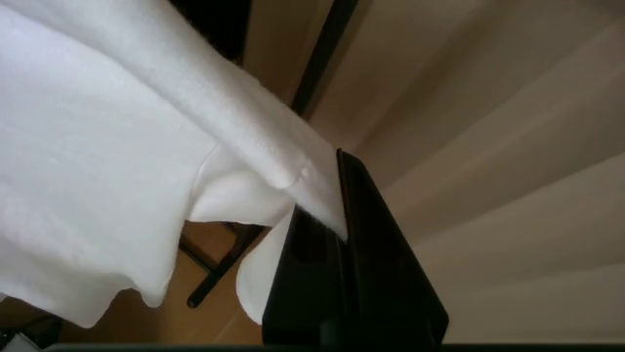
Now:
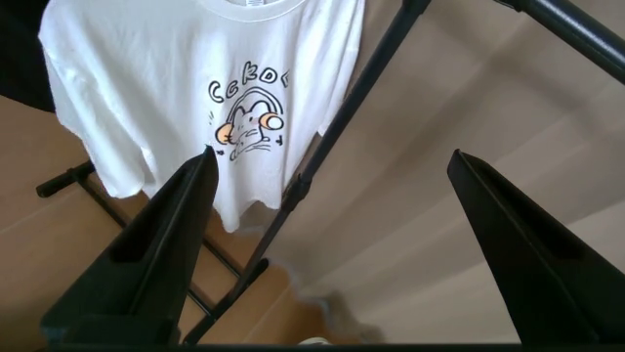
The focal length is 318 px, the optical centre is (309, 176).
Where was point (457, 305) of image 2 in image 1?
[465, 253]
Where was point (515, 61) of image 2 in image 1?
out of view
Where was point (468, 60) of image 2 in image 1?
out of view
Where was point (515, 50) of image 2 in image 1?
out of view
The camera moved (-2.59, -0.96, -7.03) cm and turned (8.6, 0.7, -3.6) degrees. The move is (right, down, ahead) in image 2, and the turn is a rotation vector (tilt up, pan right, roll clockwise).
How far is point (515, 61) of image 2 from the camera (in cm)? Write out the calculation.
Match in image 1: out of view, so can't triangulate
Depth by eye: about 37.7 cm
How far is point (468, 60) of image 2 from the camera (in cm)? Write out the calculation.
Match in image 1: out of view, so can't triangulate
Depth by eye: about 41.0 cm
